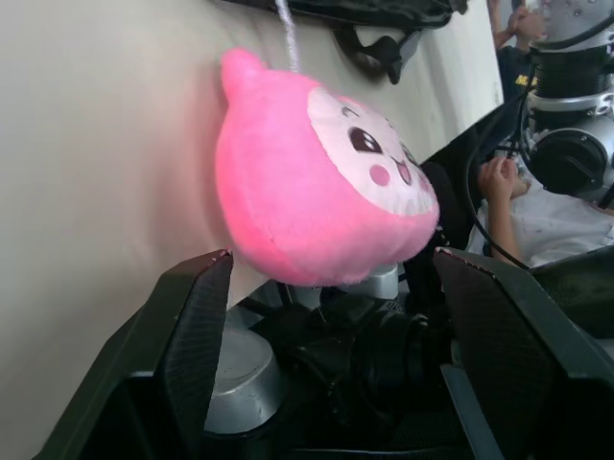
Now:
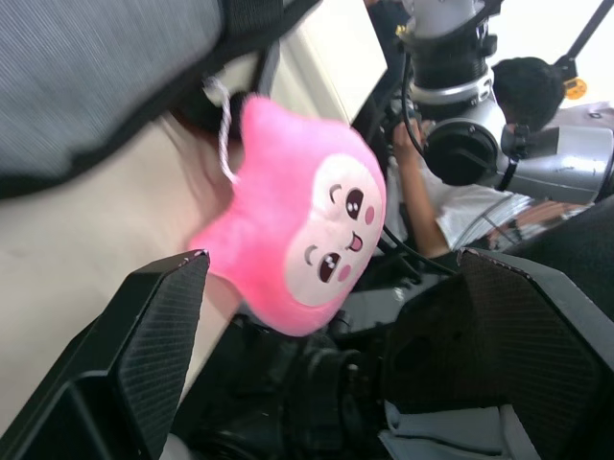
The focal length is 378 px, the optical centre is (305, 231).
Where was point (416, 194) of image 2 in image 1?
[504, 235]
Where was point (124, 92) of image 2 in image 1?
out of view
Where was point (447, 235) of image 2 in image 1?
hidden
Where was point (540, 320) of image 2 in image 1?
on the gripper
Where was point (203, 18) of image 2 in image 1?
out of view
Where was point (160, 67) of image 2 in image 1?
out of view
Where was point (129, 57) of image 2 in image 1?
out of view
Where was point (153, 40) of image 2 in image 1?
out of view
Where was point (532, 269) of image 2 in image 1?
on the gripper
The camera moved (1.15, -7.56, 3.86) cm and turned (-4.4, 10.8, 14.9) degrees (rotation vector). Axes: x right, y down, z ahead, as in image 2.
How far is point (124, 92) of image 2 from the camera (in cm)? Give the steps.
Same point in image 1: out of view, so can't triangulate
Depth ≈ 11.3 cm
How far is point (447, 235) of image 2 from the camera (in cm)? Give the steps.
Same point in image 1: hidden, so can't triangulate
Depth ≈ 107.3 cm
